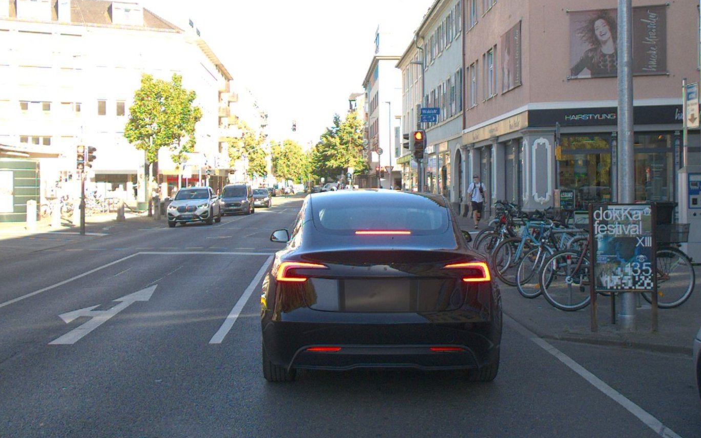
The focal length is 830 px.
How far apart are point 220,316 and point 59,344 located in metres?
2.15

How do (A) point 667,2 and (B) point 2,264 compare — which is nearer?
(B) point 2,264

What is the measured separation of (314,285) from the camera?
5.87 m

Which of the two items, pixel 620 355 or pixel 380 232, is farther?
pixel 620 355

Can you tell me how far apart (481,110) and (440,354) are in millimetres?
30868

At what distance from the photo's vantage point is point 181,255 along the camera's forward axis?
18.2m

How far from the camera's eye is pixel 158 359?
290 inches

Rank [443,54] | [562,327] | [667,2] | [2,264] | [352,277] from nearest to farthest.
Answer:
[352,277]
[562,327]
[2,264]
[667,2]
[443,54]

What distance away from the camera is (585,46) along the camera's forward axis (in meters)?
26.6

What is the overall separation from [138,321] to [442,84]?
38.5 m

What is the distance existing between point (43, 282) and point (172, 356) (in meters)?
7.39

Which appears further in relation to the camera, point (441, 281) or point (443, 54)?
point (443, 54)

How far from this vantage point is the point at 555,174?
89.1 feet

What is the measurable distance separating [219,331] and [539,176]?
20.1m

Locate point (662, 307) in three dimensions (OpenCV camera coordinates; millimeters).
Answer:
(3738, 1012, 9965)

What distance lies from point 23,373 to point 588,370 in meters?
4.64

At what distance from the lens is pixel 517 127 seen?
94.0ft

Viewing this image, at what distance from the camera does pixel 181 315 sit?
9770mm

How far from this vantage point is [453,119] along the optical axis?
141 feet

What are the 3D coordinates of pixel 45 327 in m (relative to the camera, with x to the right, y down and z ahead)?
(-3.36, 1.13, 9.20)

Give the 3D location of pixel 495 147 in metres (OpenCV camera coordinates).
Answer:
(5.72, -2.68, 32.56)

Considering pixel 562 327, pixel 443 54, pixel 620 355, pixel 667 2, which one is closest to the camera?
pixel 620 355

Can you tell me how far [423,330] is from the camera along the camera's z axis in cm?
561
